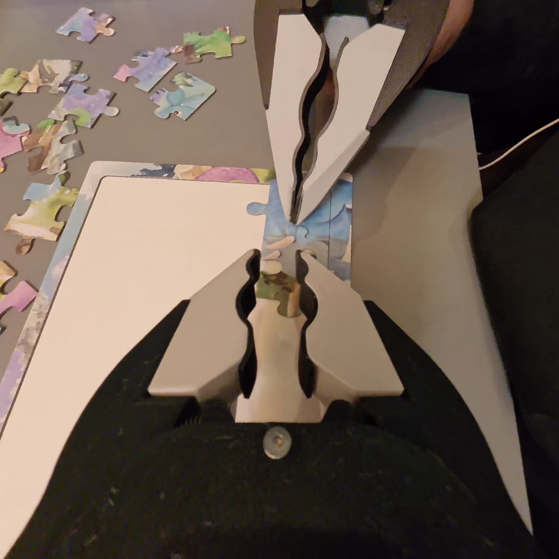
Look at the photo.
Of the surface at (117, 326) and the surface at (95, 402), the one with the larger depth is the surface at (117, 326).
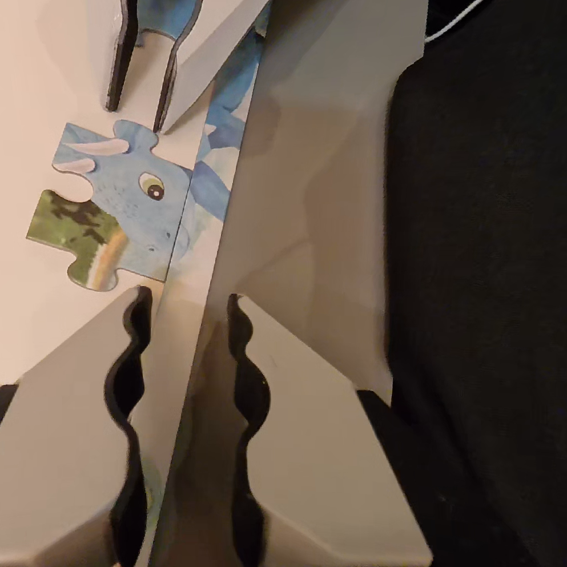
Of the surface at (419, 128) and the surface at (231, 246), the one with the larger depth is the surface at (419, 128).
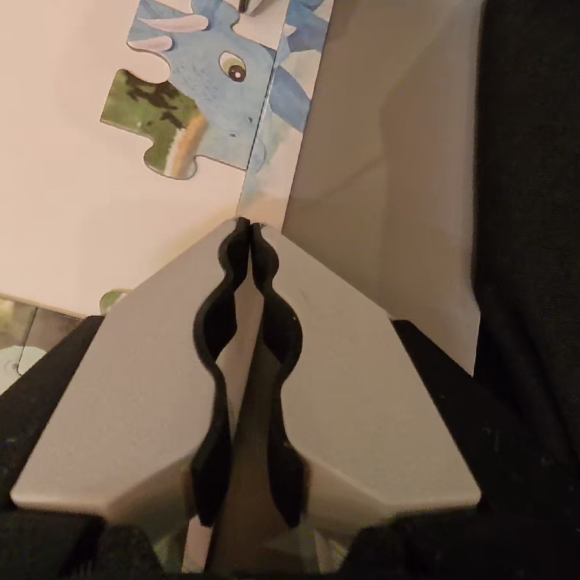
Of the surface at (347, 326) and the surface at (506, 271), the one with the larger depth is the surface at (506, 271).
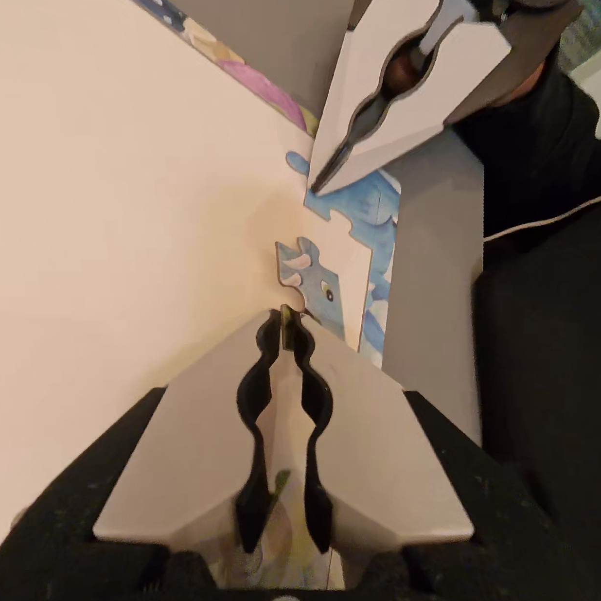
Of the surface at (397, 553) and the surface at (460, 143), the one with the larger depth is the surface at (460, 143).
